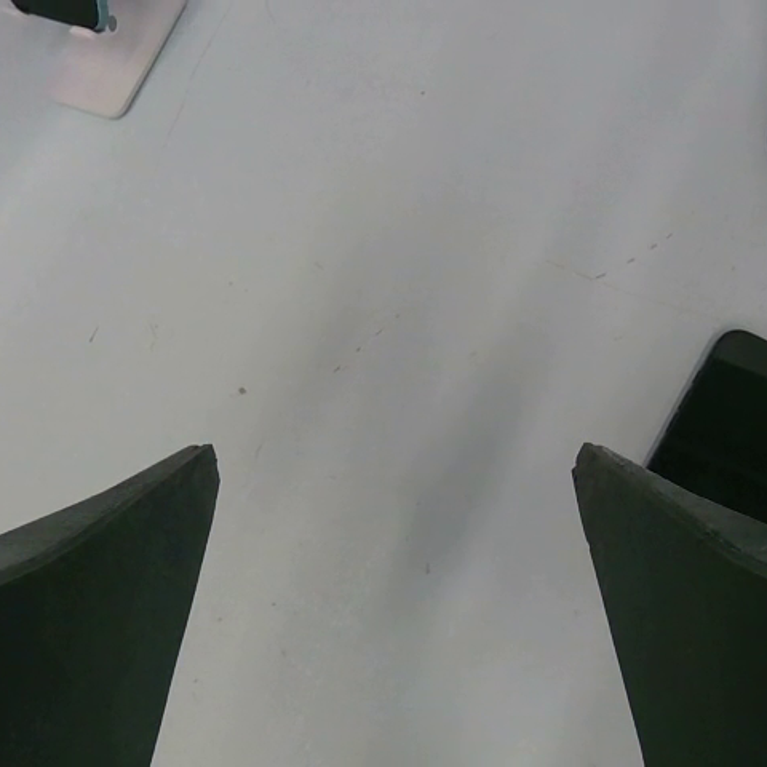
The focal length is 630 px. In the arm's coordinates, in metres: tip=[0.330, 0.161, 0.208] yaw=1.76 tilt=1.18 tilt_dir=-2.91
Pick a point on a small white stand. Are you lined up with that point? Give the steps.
Small white stand: pixel (106, 64)
Spot straight below the gripper: (443, 522)
Offset right in the image ≈ -0.220 m
Offset up in the image ≈ 0.308 m
Image right, in the arm's axes = (cos(yaw), sin(yaw)) = (cos(1.76), sin(1.76)) = (-0.188, 0.982)
Image up, in the arm's axes = (-sin(yaw), cos(yaw)) = (-0.982, -0.188)
Move = offset right × image right + offset up × image up = -0.220 × (-0.188, 0.982) + 0.308 × (-0.982, -0.188) = (-0.261, -0.274) m
Goal = tip + move = (0.330, 0.161) + (-0.261, -0.274) = (0.069, -0.113) m
Length of the move = √((-0.261)² + (-0.274)²) = 0.378 m
Lined up (within 0.02 m)? 0.378 ≥ 0.02, so no
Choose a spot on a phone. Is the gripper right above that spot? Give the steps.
Phone: pixel (751, 432)
Spot straight below the gripper: (443, 522)
Offset right in the image ≈ 0.155 m
Offset up in the image ≈ 0.040 m
Image right, in the arm's axes = (cos(yaw), sin(yaw)) = (cos(1.76), sin(1.76)) = (-0.188, 0.982)
Image up, in the arm's axes = (-sin(yaw), cos(yaw)) = (-0.982, -0.188)
Move = offset right × image right + offset up × image up = 0.155 × (-0.188, 0.982) + 0.040 × (-0.982, -0.188) = (-0.068, 0.145) m
Goal = tip + move = (0.330, 0.161) + (-0.068, 0.145) = (0.262, 0.306) m
Length of the move = √((-0.068)² + 0.145²) = 0.160 m
Lined up (within 0.02 m)? 0.160 ≥ 0.02, so no
